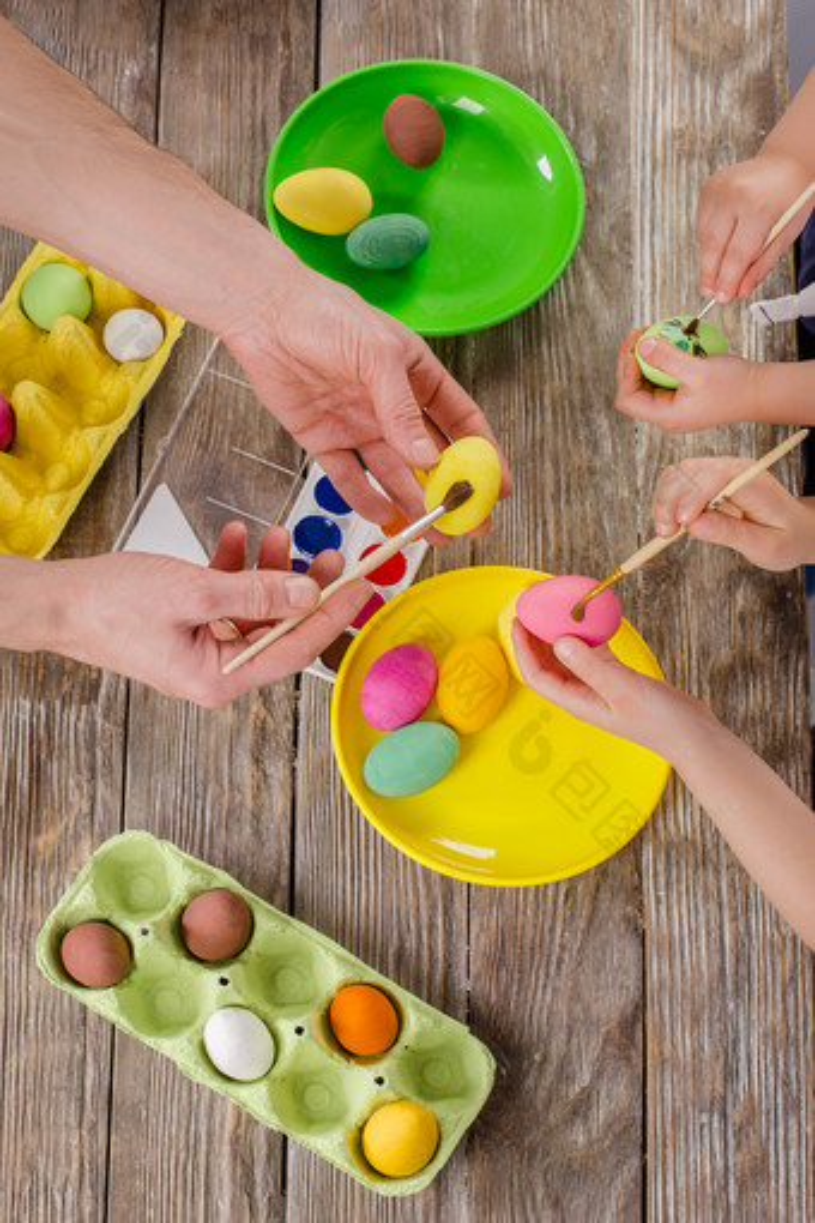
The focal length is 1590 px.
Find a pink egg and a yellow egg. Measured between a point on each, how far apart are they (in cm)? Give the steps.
Pink egg: at (559, 605), depth ≈ 85.0 cm
Yellow egg: at (324, 200), depth ≈ 92.4 cm
Offset across the image ≈ 26.8 cm
Depth offset = 92.4 - 85.0 = 7.4 cm
Distance = √(offset across the image² + depth offset²) = √(26.8² + 7.4²) = 27.8 cm
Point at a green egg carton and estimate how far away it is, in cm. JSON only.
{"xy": [276, 996], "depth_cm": 90.4}
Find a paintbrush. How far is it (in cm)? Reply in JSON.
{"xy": [360, 569], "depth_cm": 76.7}
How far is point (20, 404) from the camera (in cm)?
92.0
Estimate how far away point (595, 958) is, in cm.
91.7
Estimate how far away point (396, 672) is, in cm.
88.1
